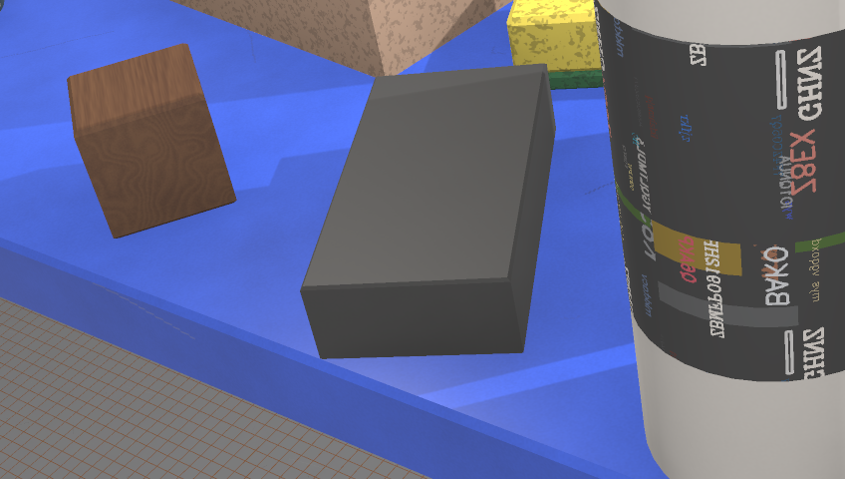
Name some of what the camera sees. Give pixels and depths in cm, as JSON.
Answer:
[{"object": "cube", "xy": [148, 141], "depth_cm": 40.6}]

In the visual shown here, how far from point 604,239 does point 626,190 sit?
0.115 metres

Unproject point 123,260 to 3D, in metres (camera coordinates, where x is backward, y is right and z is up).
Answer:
(-0.412, -0.091, -0.006)

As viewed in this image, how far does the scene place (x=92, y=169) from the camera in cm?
40.5

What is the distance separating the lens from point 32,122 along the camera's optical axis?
0.494 meters

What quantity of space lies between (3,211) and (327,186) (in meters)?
0.111

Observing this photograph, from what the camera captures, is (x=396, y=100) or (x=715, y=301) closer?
(x=715, y=301)

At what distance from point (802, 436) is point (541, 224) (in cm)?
12.8

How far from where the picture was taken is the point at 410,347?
1.147 feet

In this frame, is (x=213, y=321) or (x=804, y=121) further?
(x=213, y=321)

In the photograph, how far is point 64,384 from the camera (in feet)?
5.829

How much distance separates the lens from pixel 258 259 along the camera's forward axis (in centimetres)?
39.9

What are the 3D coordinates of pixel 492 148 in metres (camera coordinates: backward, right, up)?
(-0.379, 0.020, 0.025)

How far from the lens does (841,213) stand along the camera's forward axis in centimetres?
24.2

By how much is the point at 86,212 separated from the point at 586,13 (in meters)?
0.172

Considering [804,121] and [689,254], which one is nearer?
[804,121]

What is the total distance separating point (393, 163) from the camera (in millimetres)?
382

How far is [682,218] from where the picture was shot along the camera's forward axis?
0.251 m
